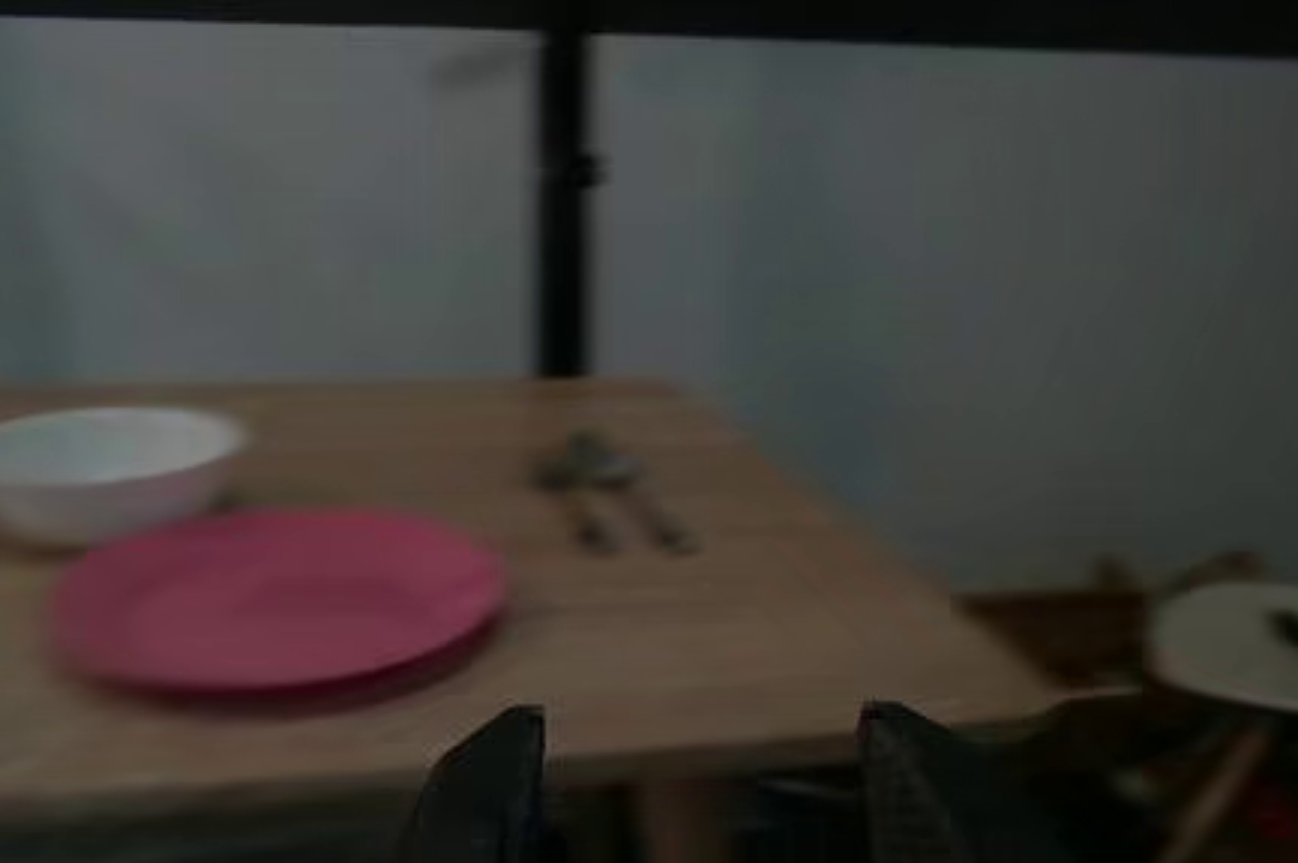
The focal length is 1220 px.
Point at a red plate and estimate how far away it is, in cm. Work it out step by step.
Location: (271, 597)
Edges: (55, 600), (502, 600)
Apparent span = 502 - 55 = 447 px
True span: about 19.6 cm
Distance = focal length * true span / apparent span = 1220 * 19.6 / 447 = 53.5 cm
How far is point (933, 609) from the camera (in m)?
0.568
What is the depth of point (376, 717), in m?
0.468
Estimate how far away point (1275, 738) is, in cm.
116.8
